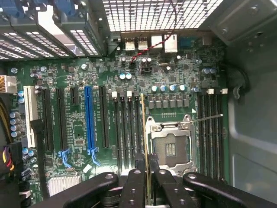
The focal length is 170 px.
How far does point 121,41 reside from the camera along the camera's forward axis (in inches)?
9.60

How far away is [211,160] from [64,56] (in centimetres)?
26.4

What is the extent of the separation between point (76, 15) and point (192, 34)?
6.20 inches

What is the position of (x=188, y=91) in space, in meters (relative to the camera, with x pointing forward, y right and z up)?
(0.256, 0.076, 0.022)

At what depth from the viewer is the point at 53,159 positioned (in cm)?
25.0

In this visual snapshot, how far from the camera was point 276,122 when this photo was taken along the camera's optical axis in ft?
0.583

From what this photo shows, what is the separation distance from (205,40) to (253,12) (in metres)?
0.088

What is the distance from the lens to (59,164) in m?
0.251

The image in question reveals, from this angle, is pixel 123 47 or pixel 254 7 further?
pixel 123 47

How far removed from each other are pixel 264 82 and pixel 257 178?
0.388 ft

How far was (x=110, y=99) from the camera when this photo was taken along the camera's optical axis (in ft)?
0.823

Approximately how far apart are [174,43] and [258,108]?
13.1 centimetres

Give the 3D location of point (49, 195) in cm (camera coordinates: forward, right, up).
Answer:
(24.0, -12.6, -12.7)

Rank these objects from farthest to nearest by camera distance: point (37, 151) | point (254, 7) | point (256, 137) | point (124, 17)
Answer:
point (37, 151) > point (256, 137) > point (124, 17) > point (254, 7)

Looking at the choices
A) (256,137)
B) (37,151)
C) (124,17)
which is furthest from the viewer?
(37,151)

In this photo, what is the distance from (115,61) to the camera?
9.87 inches

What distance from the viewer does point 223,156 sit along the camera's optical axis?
257 millimetres

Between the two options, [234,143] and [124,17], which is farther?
[234,143]

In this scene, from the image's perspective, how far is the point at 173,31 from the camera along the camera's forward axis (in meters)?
0.220

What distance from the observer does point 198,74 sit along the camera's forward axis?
256 mm

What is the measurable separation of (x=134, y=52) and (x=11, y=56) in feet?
0.537

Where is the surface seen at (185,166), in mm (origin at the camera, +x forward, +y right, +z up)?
(253, 71, -90)
